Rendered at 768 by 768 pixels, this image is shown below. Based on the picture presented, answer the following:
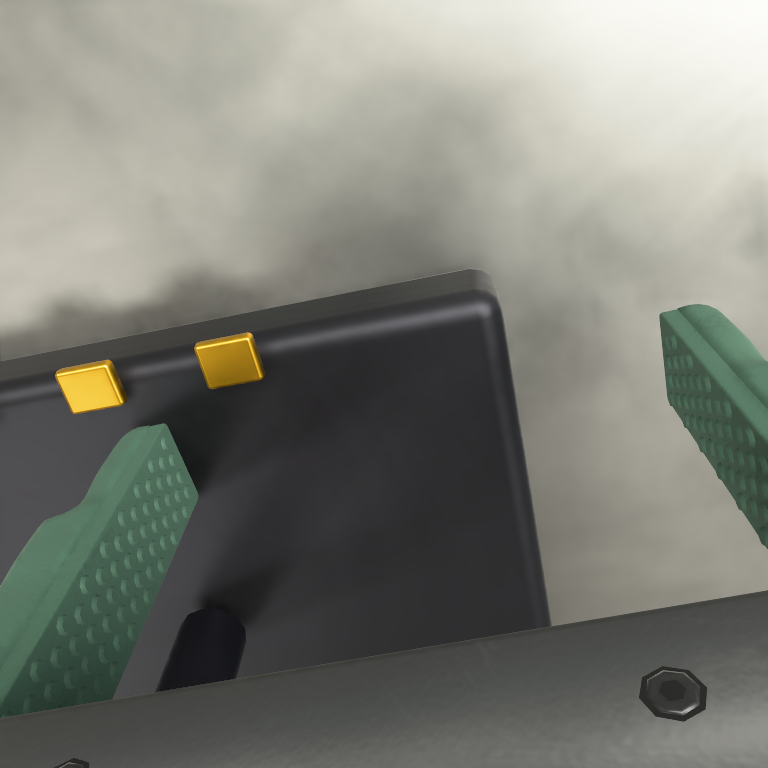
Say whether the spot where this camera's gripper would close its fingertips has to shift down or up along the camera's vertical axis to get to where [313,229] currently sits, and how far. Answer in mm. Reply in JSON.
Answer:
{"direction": "up", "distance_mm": 39}

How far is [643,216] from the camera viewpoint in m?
0.15

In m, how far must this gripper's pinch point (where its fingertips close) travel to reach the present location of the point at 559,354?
0.04

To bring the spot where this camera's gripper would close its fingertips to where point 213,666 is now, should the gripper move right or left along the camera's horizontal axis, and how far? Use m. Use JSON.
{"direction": "left", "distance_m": 0.043}

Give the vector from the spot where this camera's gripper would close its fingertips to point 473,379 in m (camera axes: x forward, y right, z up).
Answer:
(-0.004, 0.012, 0.006)

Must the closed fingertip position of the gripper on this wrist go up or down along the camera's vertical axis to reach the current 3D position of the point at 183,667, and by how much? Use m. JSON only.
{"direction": "down", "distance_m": 0.055}

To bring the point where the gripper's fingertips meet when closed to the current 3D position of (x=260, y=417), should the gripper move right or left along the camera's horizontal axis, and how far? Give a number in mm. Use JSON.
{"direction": "left", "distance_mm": 32}

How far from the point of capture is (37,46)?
0.471 feet

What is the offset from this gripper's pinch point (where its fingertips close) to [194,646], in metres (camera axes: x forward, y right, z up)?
(0.010, -0.048, -0.053)

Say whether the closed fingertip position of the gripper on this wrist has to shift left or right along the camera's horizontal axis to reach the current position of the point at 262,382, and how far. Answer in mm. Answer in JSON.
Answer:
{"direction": "left", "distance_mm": 31}

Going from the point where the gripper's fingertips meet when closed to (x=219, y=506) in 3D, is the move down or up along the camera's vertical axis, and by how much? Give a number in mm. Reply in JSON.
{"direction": "down", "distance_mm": 22}

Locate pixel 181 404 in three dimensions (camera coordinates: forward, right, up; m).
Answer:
(0.153, -0.042, -0.004)

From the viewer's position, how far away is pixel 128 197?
15.6 centimetres

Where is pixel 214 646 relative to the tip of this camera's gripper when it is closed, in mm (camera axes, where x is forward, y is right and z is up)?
(11, -44, -53)

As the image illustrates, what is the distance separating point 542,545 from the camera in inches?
7.64

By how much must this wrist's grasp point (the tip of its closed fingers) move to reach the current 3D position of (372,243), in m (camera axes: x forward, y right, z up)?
(0.006, -0.008, 0.036)

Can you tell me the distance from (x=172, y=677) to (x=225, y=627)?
17 millimetres

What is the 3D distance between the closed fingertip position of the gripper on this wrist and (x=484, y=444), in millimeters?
17
